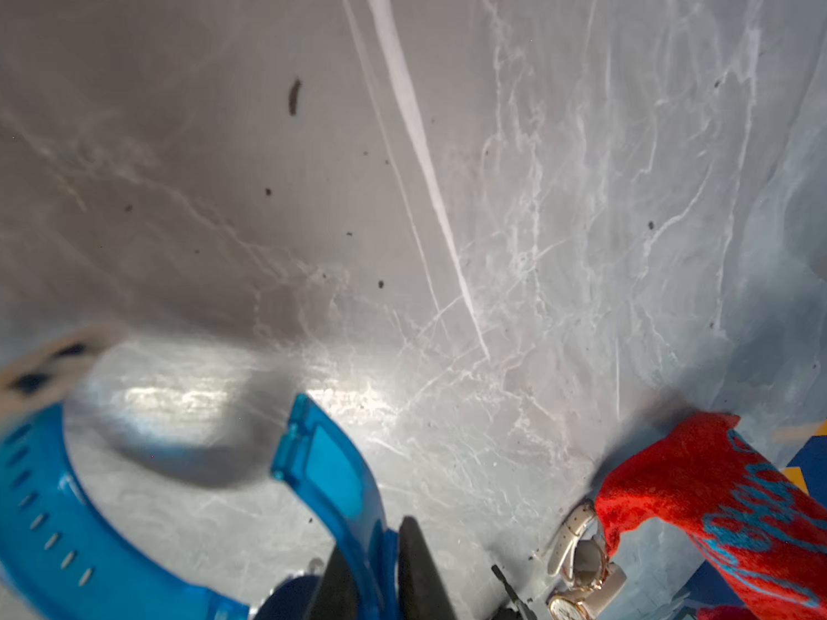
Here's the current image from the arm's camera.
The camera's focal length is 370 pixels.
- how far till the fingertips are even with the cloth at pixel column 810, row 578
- Around 5.0 cm
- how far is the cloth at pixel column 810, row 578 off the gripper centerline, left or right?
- Right by 21.3 cm
